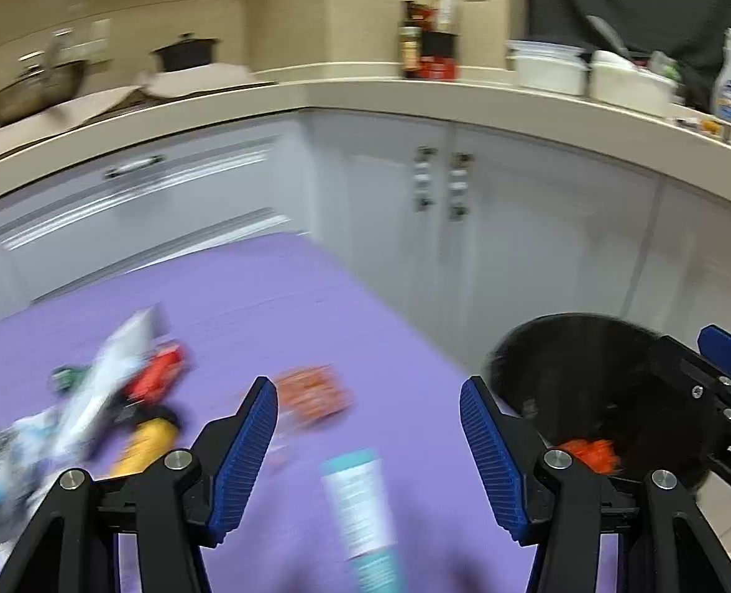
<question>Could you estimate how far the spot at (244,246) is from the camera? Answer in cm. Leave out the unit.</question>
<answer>43.5</answer>
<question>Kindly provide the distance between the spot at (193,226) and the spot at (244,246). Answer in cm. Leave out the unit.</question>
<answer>39.6</answer>
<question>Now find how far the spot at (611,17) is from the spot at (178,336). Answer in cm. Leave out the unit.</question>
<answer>118.5</answer>
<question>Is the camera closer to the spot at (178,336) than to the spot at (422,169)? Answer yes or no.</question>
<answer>Yes</answer>
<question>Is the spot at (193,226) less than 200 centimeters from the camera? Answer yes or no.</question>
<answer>Yes</answer>
